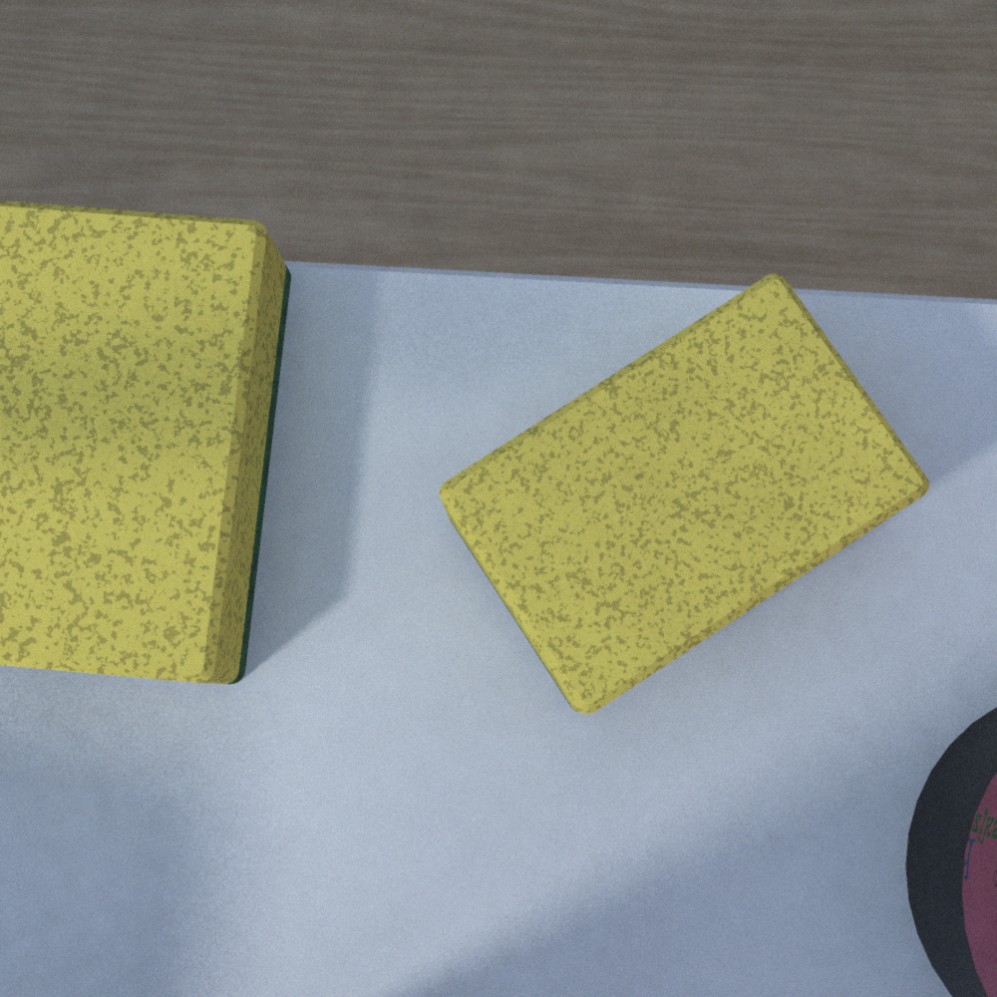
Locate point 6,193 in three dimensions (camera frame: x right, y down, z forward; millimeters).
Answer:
(-394, -244, 1037)

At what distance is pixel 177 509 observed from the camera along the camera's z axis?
11.20 inches

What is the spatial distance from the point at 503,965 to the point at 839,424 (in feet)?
0.48

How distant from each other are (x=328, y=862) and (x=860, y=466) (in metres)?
0.15

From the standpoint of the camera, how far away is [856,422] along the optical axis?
282 millimetres

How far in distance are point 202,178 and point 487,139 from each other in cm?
22.9

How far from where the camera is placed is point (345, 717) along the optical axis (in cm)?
31.1

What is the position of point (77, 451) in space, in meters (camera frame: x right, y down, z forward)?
(-0.093, -0.010, 0.287)

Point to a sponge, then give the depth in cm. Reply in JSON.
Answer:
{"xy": [681, 493], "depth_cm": 28.0}

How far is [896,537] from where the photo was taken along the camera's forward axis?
0.31 meters

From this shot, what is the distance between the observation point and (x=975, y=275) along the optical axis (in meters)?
1.01

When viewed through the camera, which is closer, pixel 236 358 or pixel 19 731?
pixel 236 358

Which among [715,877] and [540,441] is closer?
[540,441]

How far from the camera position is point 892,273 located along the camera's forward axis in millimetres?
1010

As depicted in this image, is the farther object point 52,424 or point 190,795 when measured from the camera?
point 190,795

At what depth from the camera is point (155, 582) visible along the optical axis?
282mm

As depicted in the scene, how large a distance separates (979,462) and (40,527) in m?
0.22

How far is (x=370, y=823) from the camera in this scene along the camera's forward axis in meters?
0.31
